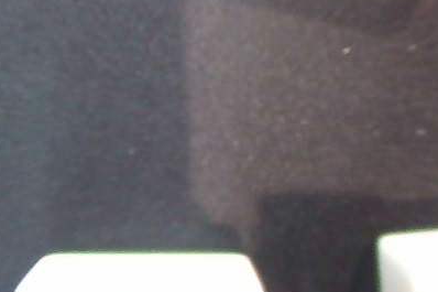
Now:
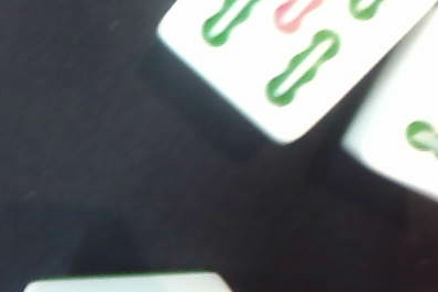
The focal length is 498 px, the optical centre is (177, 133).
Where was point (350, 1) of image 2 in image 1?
out of view
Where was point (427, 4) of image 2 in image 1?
out of view
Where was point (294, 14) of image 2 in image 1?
out of view
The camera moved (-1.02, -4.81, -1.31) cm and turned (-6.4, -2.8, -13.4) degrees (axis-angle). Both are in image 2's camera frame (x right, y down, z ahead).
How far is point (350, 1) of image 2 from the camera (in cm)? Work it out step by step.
Match in image 1: out of view, so can't triangulate
Depth by eye ≈ 8.8 cm
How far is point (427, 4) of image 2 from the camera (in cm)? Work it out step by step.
Match in image 1: out of view, so can't triangulate
Depth by eye ≈ 8.8 cm
